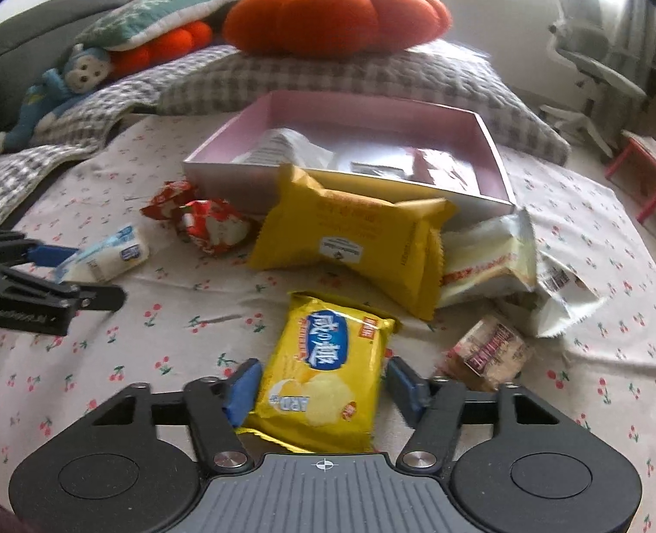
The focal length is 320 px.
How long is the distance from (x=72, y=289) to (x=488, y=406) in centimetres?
21.2

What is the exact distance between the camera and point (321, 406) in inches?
4.57

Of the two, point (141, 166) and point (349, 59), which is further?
point (349, 59)

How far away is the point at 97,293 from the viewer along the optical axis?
170 mm

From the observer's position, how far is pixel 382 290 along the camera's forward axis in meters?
0.20

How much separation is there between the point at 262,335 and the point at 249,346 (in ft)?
0.03

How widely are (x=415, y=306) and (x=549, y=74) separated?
233.2 centimetres

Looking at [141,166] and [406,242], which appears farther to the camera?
[141,166]

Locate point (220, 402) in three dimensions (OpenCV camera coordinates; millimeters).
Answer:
(-29, 36, 78)

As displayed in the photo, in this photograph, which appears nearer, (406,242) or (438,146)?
(406,242)

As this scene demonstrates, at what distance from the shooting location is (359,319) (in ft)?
0.47

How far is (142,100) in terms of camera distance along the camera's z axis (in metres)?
0.45

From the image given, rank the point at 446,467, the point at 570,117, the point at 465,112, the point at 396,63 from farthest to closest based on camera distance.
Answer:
the point at 570,117 → the point at 396,63 → the point at 465,112 → the point at 446,467

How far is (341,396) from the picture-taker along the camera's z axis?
0.12 meters

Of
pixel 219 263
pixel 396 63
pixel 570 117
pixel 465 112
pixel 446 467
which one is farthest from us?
pixel 570 117

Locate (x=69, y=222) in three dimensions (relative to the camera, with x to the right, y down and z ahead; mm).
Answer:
(-292, -56, 277)

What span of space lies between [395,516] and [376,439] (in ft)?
0.35

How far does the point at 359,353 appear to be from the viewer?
0.434ft

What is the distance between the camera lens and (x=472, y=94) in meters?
0.36

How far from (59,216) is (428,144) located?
45.2cm

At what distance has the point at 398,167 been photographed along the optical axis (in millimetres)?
304

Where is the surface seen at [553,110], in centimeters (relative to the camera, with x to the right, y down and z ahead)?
(131.6, -94.3, 139.0)

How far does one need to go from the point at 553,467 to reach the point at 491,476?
15 mm
